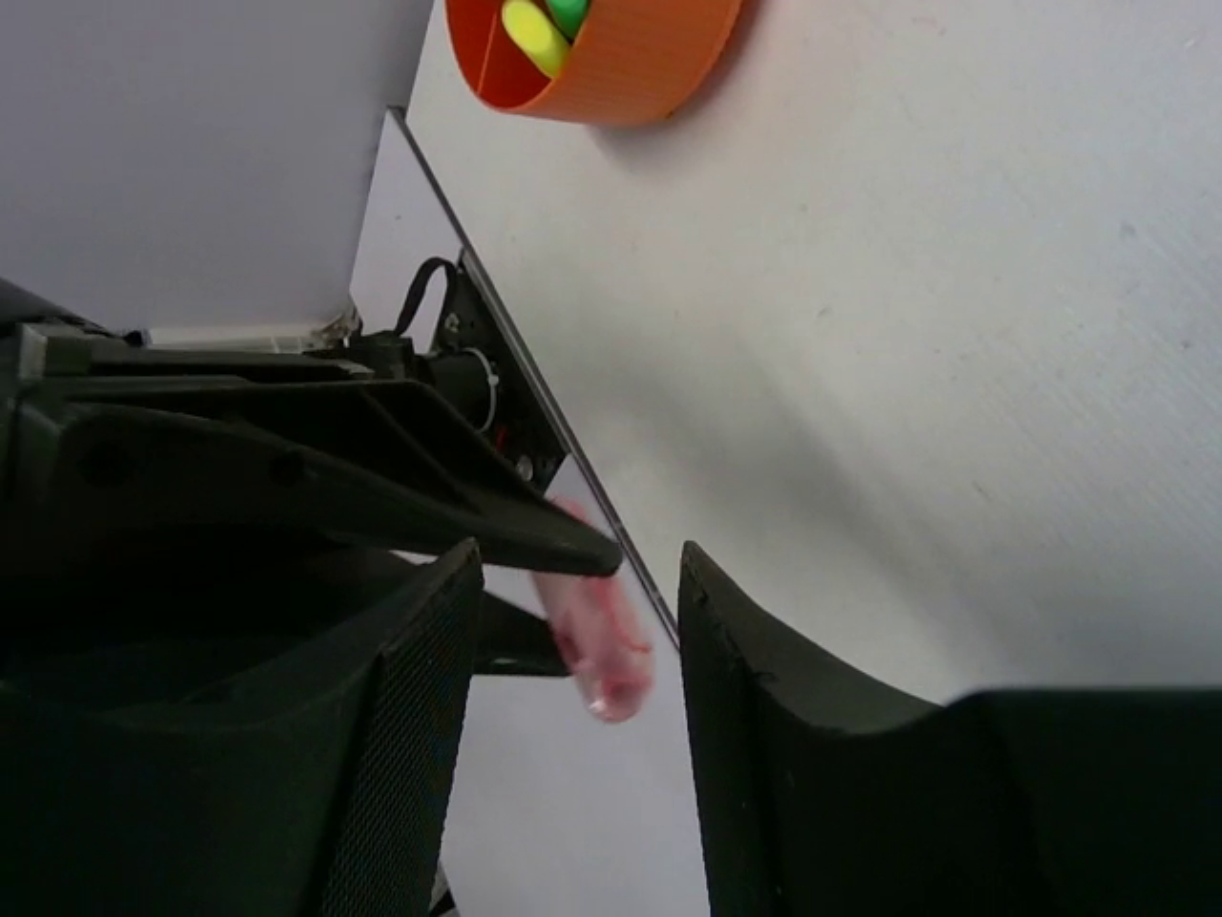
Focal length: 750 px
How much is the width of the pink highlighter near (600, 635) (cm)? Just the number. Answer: 2.2
